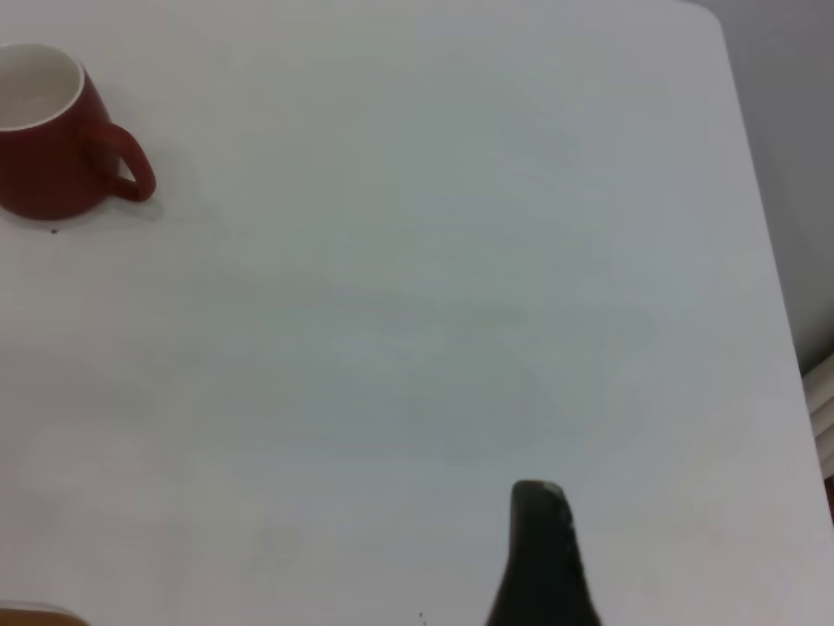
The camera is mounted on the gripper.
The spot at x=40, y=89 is 6.6 cm above the table.
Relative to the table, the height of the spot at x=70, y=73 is 8.6 cm.
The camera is 46.9 cm above the table.
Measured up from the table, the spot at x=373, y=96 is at 0.0 cm.
